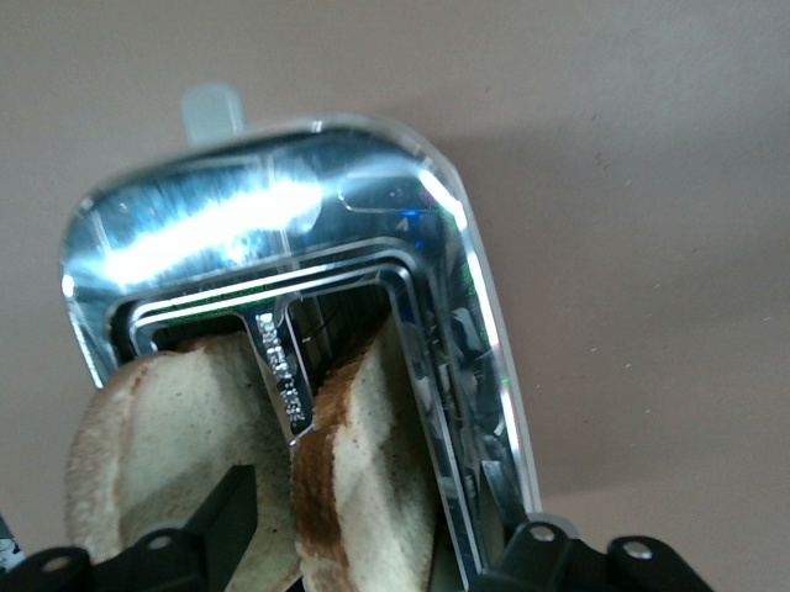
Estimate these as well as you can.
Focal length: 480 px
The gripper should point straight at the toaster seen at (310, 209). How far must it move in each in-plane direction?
Left 1.7cm, then up 9.2cm
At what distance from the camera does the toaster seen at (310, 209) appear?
Around 14.6cm
